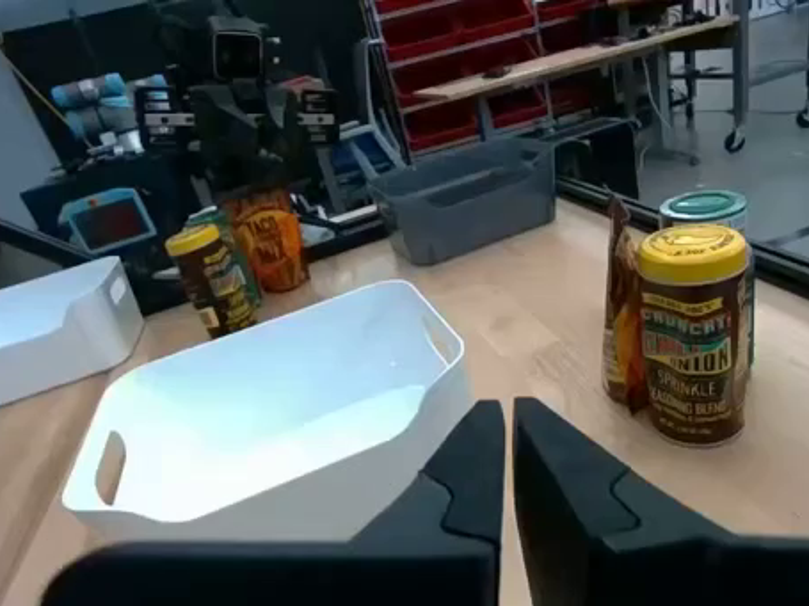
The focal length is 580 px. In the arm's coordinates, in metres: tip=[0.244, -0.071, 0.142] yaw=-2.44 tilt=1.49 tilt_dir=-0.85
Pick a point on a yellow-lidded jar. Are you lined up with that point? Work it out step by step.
Yellow-lidded jar: at (692, 258)
Where the gripper would land if lowered vertically: below the picture
Gap right in the picture ≈ 0.089 m
Gap up in the picture ≈ 0.155 m
Picture right, in the arm's axes = (cos(yaw), sin(yaw)) = (cos(-2.44), sin(-2.44)) = (-0.764, -0.645)
Picture up, in the arm's axes = (-sin(yaw), cos(yaw)) = (0.645, -0.764)
Move = gap right × picture right + gap up × picture up = 0.089 × (-0.764, -0.645) + 0.155 × (0.645, -0.764) = (0.032, -0.176) m
New position = tip + move = (0.244, -0.071) + (0.032, -0.176) = (0.276, -0.247) m
Length of the move = √(0.032² + (-0.176)²) = 0.179 m
Lined up (within 0.02 m)? 0.179 ≥ 0.02, so no
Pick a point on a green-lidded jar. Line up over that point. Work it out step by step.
Green-lidded jar: at (701, 207)
Where the gripper would land if lowered vertically: below the picture
Gap right in the picture ≈ 0.118 m
Gap up in the picture ≈ 0.219 m
Picture right, in the arm's axes = (cos(yaw), sin(yaw)) = (cos(-2.44), sin(-2.44)) = (-0.764, -0.645)
Picture up, in the arm's axes = (-sin(yaw), cos(yaw)) = (0.645, -0.764)
Move = gap right × picture right + gap up × picture up = 0.118 × (-0.764, -0.645) + 0.219 × (0.645, -0.764) = (0.051, -0.243) m
New position = tip + move = (0.244, -0.071) + (0.051, -0.243) = (0.295, -0.314) m
Length of the move = √(0.051² + (-0.243)²) = 0.248 m
Lined up already (within 0.02 m)? 0.248 ≥ 0.02, so no
